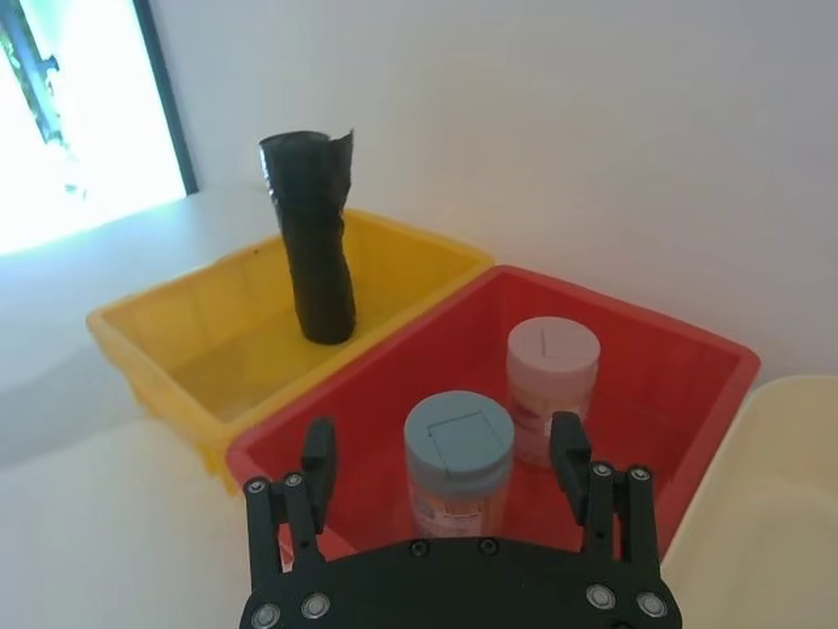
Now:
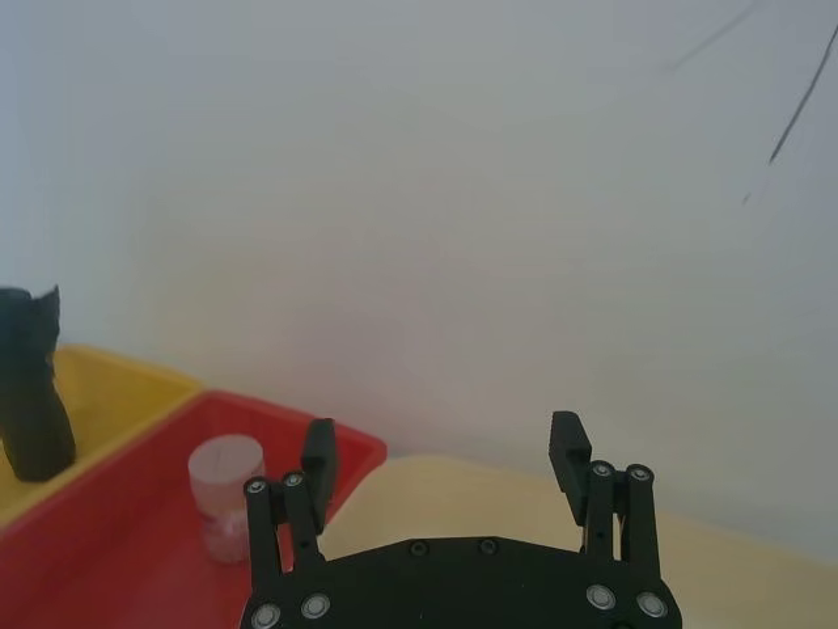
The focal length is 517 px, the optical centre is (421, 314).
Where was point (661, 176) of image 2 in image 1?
out of view
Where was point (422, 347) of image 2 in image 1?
[786, 279]
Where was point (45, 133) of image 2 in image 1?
[326, 33]
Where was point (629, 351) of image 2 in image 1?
out of view
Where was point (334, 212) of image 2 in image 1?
[680, 92]
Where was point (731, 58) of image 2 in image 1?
out of view
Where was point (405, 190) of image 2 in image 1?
[816, 44]
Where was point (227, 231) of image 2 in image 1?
[521, 128]
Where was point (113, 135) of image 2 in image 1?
[397, 24]
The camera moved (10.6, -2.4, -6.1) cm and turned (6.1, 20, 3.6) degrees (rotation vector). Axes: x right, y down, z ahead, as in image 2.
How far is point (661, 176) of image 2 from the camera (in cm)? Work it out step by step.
In image 1: out of view, so can't triangulate
Depth ~ 32.0 cm
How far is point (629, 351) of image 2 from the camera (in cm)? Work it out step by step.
In image 1: out of view, so can't triangulate
Depth ~ 37.7 cm
